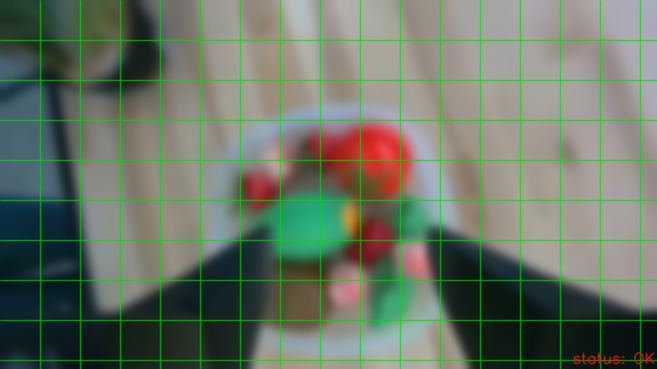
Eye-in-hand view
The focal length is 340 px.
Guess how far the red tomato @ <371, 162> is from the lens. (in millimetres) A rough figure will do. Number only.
215
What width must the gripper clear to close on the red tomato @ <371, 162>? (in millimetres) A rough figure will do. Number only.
53
